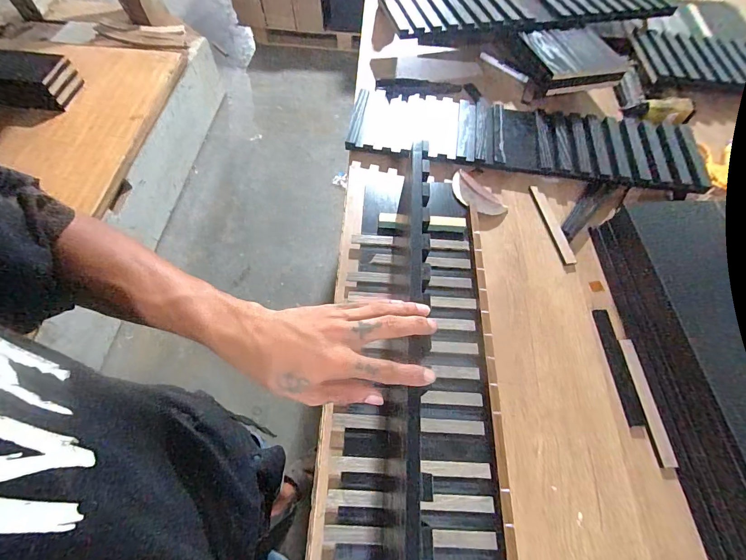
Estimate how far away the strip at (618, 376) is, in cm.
55.3
